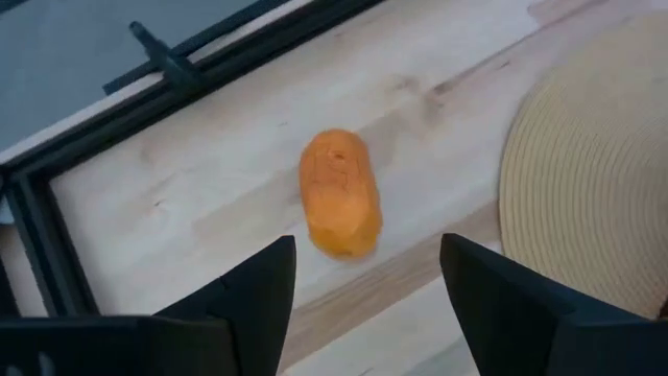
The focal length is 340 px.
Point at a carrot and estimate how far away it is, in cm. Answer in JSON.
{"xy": [337, 181], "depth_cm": 21.5}
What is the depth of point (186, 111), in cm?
29.1
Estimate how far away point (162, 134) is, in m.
0.287
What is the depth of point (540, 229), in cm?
25.4
